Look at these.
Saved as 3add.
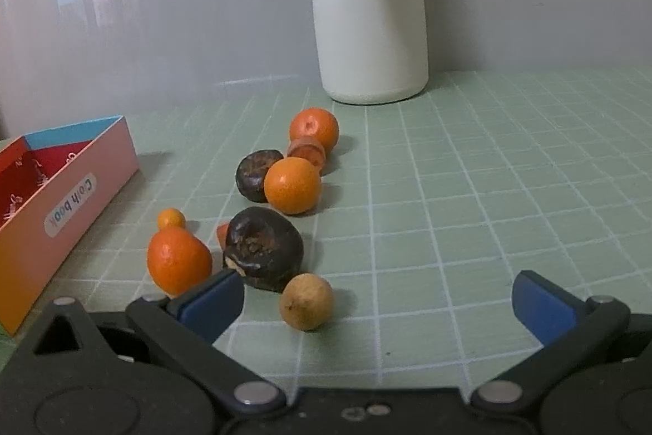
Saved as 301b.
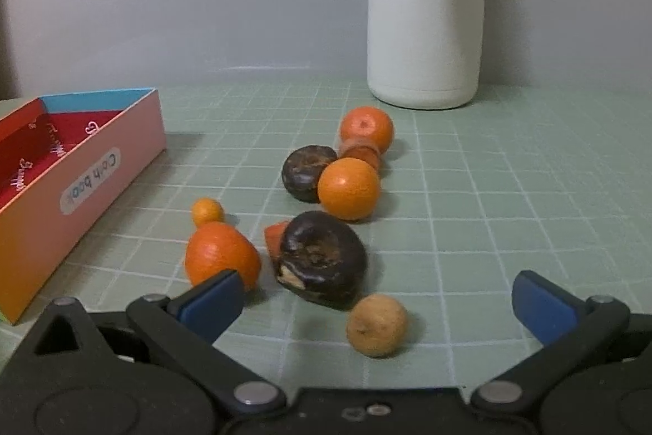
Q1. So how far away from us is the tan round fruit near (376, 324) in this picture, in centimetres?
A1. 15.5 centimetres

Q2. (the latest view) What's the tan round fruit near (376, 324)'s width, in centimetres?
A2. 2.5 centimetres

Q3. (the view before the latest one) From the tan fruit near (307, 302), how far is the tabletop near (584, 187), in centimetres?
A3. 20.5 centimetres

